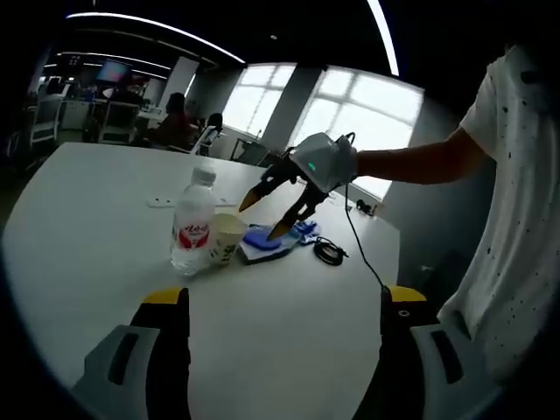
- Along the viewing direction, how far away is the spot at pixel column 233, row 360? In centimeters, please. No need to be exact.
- 17 cm
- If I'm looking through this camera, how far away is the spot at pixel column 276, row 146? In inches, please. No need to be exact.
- 122 in
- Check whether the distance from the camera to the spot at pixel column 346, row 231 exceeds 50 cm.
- yes
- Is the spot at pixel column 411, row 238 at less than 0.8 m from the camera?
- no
